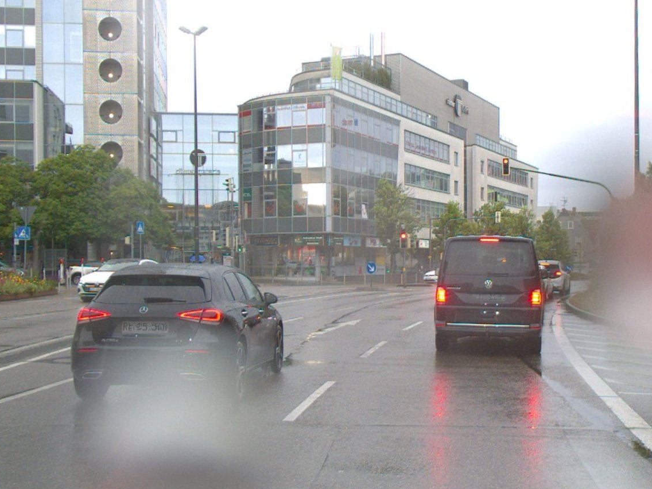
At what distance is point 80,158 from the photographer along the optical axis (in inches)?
3057

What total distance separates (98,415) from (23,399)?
0.73m

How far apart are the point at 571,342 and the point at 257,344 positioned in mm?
10109

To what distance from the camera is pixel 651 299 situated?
69.2 feet

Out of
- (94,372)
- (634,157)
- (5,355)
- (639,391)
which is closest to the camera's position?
(94,372)

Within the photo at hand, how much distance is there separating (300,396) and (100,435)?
2.41 m

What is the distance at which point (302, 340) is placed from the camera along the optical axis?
17.5 m

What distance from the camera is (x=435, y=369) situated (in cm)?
1294

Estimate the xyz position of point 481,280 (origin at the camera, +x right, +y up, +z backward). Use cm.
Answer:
(259, -58, -1530)

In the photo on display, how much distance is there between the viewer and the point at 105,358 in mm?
9180

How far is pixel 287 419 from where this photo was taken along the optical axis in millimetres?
8891

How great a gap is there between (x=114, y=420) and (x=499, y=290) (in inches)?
312

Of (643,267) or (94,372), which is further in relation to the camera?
(643,267)

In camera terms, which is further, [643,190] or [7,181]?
[7,181]

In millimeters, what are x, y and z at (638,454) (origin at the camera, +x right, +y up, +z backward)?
(2513, -1608, -7277)

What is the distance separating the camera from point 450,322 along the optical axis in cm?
1533

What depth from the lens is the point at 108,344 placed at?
929 cm

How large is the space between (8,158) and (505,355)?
71.2 meters

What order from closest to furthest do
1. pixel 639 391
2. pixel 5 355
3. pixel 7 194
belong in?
1. pixel 639 391
2. pixel 5 355
3. pixel 7 194

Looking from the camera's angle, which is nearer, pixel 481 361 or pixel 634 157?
pixel 481 361

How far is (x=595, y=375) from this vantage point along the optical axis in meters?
12.5

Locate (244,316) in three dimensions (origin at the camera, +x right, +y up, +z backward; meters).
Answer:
(-0.81, -0.69, -9.29)

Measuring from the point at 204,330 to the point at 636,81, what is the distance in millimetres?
29635
